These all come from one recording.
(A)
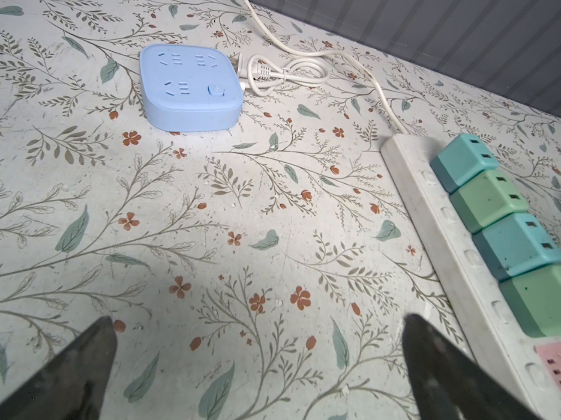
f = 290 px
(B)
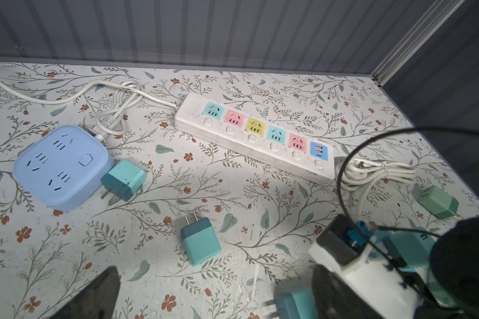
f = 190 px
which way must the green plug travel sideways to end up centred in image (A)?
Left.

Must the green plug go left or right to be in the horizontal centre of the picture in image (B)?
Left.

